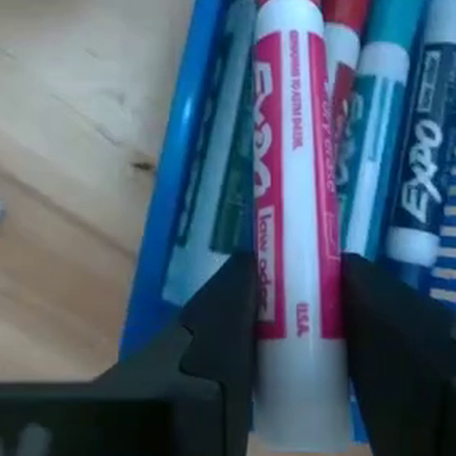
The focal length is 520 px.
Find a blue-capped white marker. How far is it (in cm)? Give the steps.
Location: (364, 155)
Opposite edges: (350, 108), (402, 117)
Size in the image = √((402 − 350)² + (117 − 108)²) = 53 px
Physical size ≈ 1.7 cm
Depth = focal length × physical size / size in the image = 520 × 1.7 / 53 = 16.7 cm
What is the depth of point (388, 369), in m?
0.076
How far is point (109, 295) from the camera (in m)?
0.152
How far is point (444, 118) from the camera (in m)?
0.169
